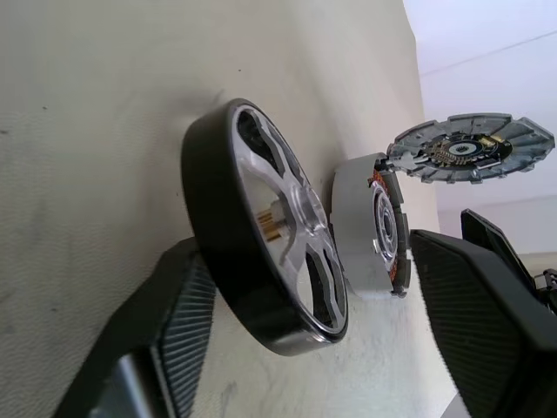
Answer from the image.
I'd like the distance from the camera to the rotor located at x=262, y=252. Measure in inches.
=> 2.9 inches.
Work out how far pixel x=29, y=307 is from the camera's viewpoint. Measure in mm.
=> 68 millimetres.
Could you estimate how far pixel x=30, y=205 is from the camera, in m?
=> 0.072 metres.
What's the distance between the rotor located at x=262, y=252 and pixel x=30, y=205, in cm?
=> 5.1 centimetres.
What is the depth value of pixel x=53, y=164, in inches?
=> 3.1 inches.
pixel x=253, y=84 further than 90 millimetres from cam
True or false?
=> True.
